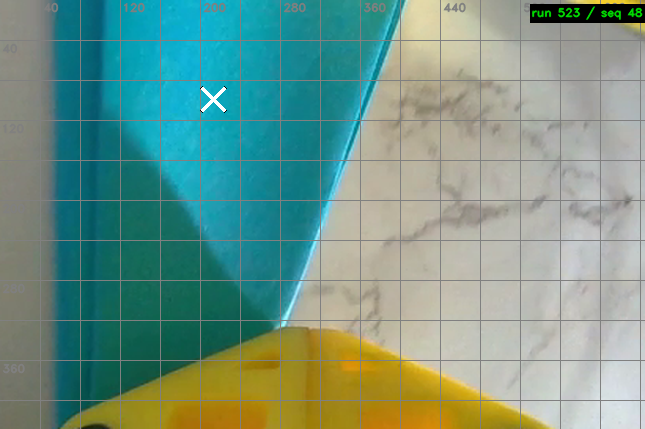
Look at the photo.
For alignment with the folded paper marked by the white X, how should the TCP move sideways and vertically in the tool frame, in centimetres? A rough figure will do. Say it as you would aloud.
left one centimetre, up four centimetres
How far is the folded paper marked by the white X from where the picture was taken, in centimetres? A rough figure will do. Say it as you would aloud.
eight centimetres
